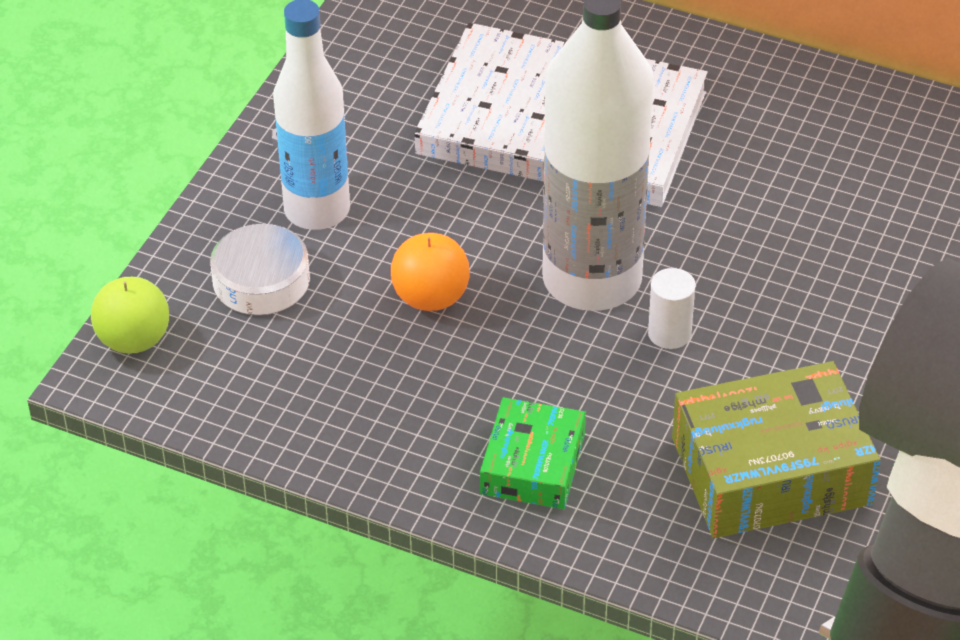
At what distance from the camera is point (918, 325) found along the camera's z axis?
4.275 feet

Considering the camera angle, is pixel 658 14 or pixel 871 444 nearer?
pixel 871 444

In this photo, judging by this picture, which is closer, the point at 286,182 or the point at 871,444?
the point at 871,444

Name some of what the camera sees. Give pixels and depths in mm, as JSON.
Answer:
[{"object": "can", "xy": [260, 269], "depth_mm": 2169}, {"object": "box", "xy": [774, 449], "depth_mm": 1997}]

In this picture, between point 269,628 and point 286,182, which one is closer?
point 286,182

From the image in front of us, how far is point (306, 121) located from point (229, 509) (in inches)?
30.39

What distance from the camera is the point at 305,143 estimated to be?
217.2 cm

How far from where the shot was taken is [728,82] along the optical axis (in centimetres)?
237.9

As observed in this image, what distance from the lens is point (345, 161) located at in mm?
2220

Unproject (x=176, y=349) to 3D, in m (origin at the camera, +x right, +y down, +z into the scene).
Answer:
(-0.261, 0.025, 2.153)

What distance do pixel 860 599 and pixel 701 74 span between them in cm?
105.7

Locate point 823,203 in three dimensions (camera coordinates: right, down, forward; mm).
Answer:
(311, -106, 2268)

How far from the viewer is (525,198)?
2275 millimetres

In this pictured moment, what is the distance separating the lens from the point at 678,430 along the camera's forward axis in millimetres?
2054

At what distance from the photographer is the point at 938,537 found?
1330 mm

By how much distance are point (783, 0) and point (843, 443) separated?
581 millimetres

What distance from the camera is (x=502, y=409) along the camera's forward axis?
6.774 ft

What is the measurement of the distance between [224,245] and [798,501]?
55.5 cm
